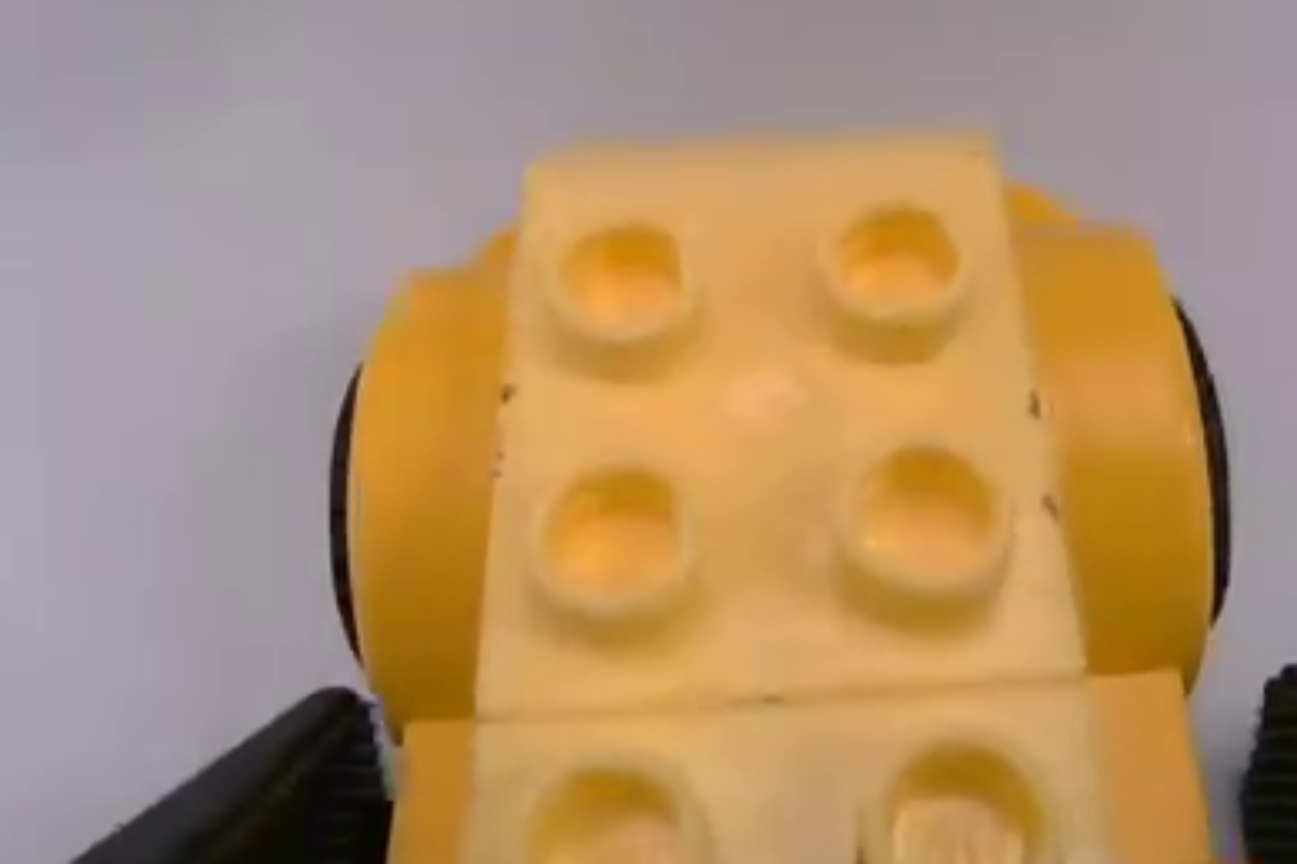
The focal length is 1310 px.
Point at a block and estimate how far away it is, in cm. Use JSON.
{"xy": [778, 468], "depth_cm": 7.3}
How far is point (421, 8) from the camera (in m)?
0.155
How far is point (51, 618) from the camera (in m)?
0.112
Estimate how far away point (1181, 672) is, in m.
0.084
